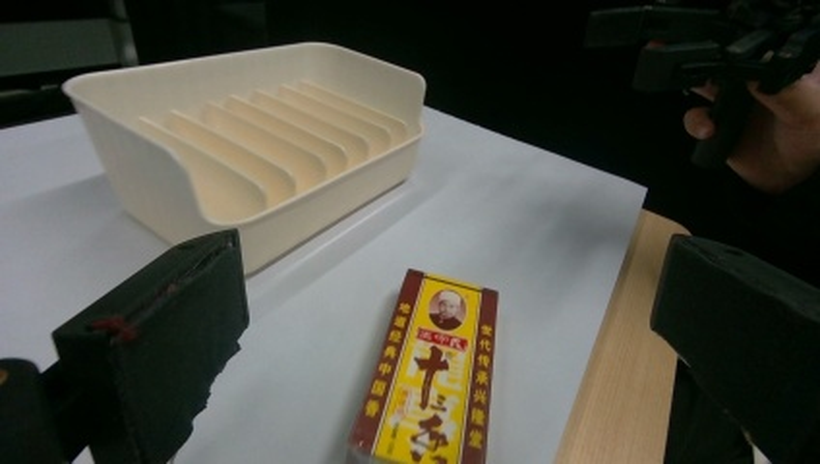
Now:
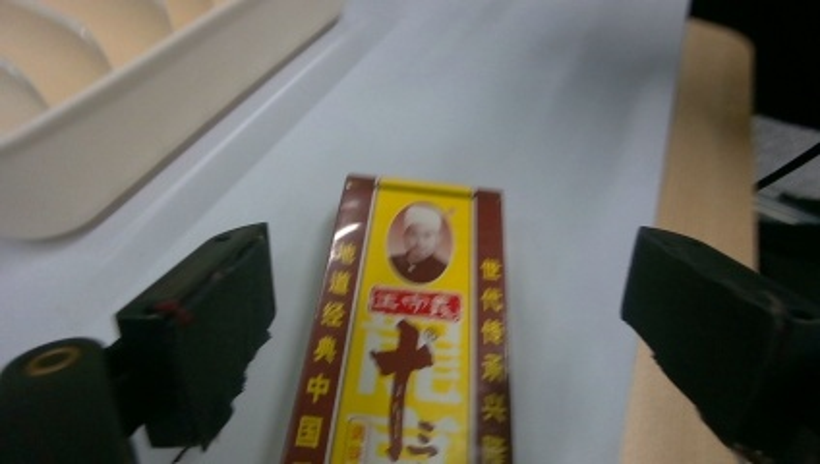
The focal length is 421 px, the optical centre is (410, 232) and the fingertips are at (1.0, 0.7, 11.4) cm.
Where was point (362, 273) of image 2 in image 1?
[413, 319]
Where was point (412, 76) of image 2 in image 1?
[451, 220]
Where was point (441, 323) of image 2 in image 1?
[455, 351]
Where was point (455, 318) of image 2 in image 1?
[463, 350]
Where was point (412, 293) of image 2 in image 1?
[440, 334]
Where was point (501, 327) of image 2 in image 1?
[489, 359]
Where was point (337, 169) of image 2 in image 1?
[400, 265]
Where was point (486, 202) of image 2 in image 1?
[488, 295]
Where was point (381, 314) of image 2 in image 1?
[422, 341]
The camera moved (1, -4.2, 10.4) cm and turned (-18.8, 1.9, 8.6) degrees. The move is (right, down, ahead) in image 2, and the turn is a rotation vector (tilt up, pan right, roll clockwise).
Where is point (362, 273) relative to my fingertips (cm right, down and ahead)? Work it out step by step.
Same point in image 1: (413, 319)
Lens distortion: small
Corrected for the turn = (413, 319) rotated by (18.8, -1.9, -8.6) degrees = (401, 180)
Disparity in y = 180 - 273 = -93 px
Pixels from centre = 180 - 232 = -52 px
Depth = (focal length * move down - pixels from centre * move ahead) / disparity = (421 * (-4.2) - (-52) * 10.4) / (-93) = (-1768.2 - (-540.8)) / (-93) = -1227.4 / (-93) = 13.2 cm
Right of the camera = (x - centre x) * depth / focal length = (362 - 410) * 13.2 / 421 = -1.5 cm
Down from the camera = (y - centre y) * depth / focal length = (273 - 232) * 13.2 / 421 = 1.3 cm
Offset = (right, down, depth) - fingertips = (-1.5, 1.3, 13.2) - (1.0, 0.7, 11.4) = (-2.5, 0.6, 1.8) cm
Would closing now pinch that exact spot? no
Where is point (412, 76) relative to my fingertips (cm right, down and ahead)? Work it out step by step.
Same point in image 1: (451, 220)
Lens distortion: small, but the shift is too small to rely on once the turn is undone
Depth by eye ≈ 23.4 cm
Right of the camera = (x - centre x) * depth / focal length = (412 - 410) * 23.4 / 421 = 0.1 cm
Down from the camera = (y - centre y) * depth / focal length = (76 - 232) * 23.4 / 421 = -8.7 cm
Offset = (right, down, depth) - fingertips = (0.1, -8.7, 23.4) - (1.0, 0.7, 11.4) = (-0.9, -9.4, 12.0) cm
Would closing now pinch that exact spot? no
